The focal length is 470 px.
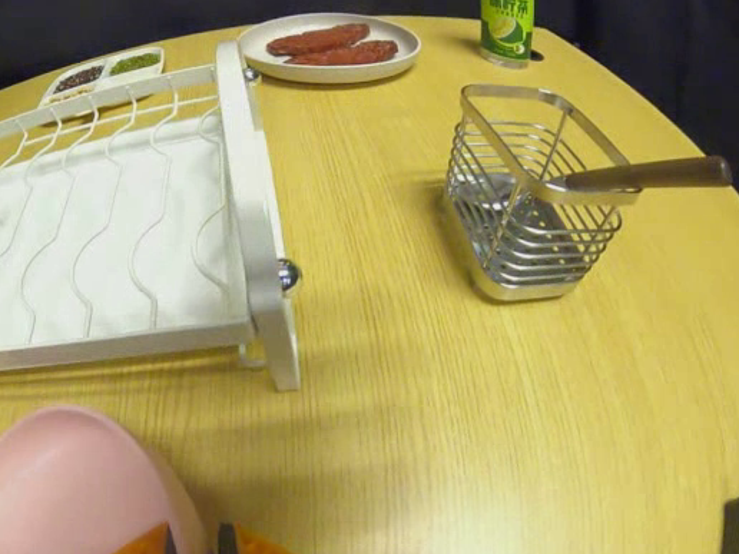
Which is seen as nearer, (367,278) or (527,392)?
(527,392)

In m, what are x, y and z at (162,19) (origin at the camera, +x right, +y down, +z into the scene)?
(-0.262, -0.472, 0.573)

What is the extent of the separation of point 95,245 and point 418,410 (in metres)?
0.24

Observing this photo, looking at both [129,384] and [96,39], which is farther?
[96,39]

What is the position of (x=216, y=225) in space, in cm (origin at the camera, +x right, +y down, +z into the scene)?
(-9.8, -4.0, 29.6)

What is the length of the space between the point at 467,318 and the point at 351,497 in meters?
0.13

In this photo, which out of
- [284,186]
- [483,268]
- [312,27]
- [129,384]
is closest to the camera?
[129,384]

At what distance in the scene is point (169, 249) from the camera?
28.0cm

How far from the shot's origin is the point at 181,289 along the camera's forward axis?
26.1 cm

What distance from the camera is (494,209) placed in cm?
26.1

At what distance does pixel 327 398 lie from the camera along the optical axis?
0.771ft

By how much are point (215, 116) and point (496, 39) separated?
0.34m

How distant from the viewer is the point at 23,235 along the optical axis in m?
0.28

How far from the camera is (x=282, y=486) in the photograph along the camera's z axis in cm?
20.0

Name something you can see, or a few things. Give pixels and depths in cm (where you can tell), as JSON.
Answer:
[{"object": "spoon", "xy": [639, 178]}, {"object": "white dish rack", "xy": [50, 241], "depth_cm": 27.7}, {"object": "wire basket", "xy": [532, 198]}, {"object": "wooden table", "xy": [496, 427], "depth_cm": 22.6}]

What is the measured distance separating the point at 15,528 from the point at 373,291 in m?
0.25

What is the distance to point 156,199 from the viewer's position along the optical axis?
30.8 cm

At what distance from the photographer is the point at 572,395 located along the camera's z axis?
0.24 metres
